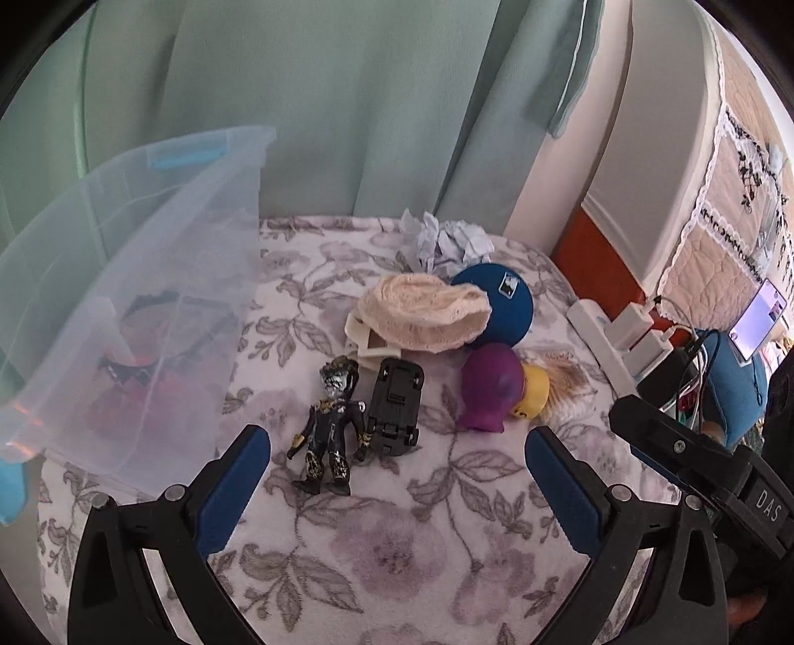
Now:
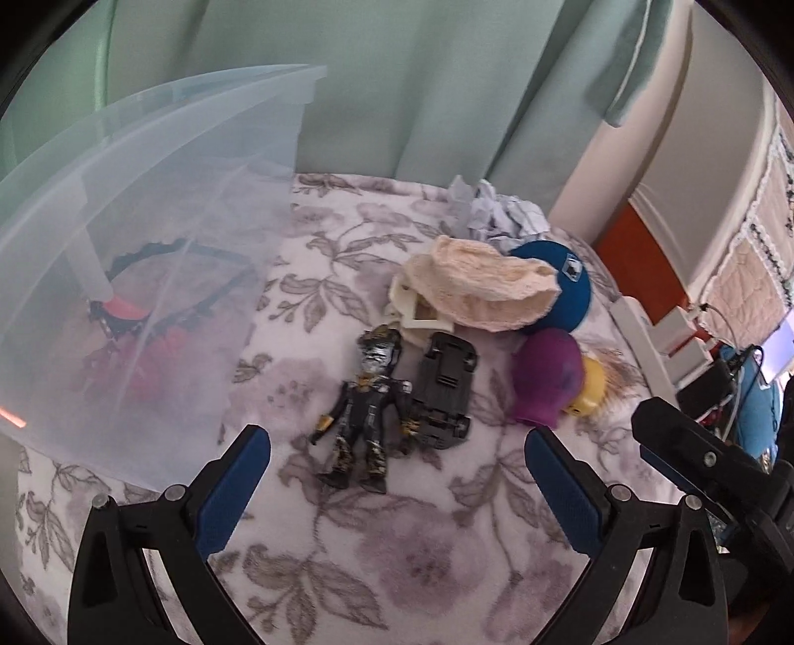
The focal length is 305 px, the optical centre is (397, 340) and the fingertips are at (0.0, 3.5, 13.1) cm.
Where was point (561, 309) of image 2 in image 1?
[500, 324]
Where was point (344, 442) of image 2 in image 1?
[313, 455]
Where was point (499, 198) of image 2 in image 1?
[447, 226]
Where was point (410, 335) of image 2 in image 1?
[366, 362]
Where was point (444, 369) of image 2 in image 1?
[393, 389]
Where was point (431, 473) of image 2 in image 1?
[390, 477]
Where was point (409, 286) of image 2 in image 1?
[362, 320]
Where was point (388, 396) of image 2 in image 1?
[346, 415]
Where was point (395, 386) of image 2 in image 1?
[351, 406]
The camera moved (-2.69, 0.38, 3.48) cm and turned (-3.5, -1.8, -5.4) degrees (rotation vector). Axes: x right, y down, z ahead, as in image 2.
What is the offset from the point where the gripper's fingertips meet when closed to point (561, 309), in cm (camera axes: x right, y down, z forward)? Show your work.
Match in image 1: (500, 324)
Lens distortion: too large to triangulate
Estimated depth ≈ 19.7 cm
Right of the camera ≈ 11.8 cm
Down from the camera ≈ -2.2 cm
From the fingertips = (right, down, depth) − fingertips = (11.8, -2.2, 19.7) − (0.0, 3.5, 13.1) = (11.8, -5.7, 6.6) cm
Would closing now pinch that exact spot? no
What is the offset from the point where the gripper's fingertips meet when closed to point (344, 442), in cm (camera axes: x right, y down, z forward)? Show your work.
Match in image 1: (313, 455)
Lens distortion: too large to triangulate
Estimated depth ≈ 15.3 cm
Right of the camera ≈ -2.8 cm
Down from the camera ≈ 5.4 cm
From the fingertips = (right, down, depth) − fingertips = (-2.8, 5.4, 15.3) − (0.0, 3.5, 13.1) = (-2.8, 1.9, 2.2) cm
Would closing now pinch that exact spot? no
